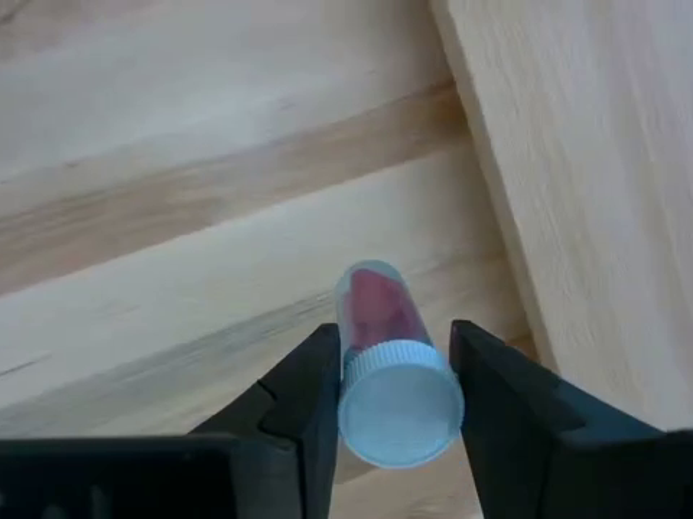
Find the distance between the small pink bottle seen at column 384, row 366 and the camera.
A) 2.0 in
B) 3.3 in
C) 5.6 in
D) 9.4 in
Answer:
B
From the spot at pixel column 153, row 129, how far is the small pink bottle seen at column 384, row 366?
A) 3.0 in
B) 1.5 in
C) 6.3 in
Answer:
C
The spot at pixel column 241, row 25 and the spot at pixel column 534, row 30: which of them is farther from the lens?
A) the spot at pixel column 241, row 25
B) the spot at pixel column 534, row 30
Answer:
A
What distance separates the spot at pixel column 72, row 33 from the camera?
A) 24.1 in
B) 7.5 in
C) 16.3 in
D) 11.0 in
Answer:
B
